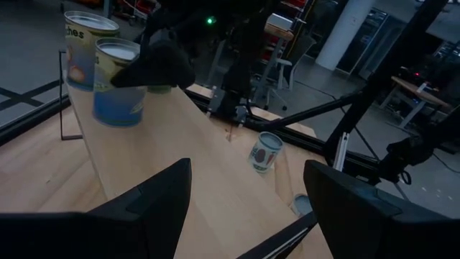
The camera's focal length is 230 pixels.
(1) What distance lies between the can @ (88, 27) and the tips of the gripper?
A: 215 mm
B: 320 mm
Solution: B: 320 mm
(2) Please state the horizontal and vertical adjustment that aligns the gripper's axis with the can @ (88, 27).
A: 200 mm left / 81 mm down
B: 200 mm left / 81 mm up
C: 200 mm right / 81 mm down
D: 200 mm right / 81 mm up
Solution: B: 200 mm left / 81 mm up
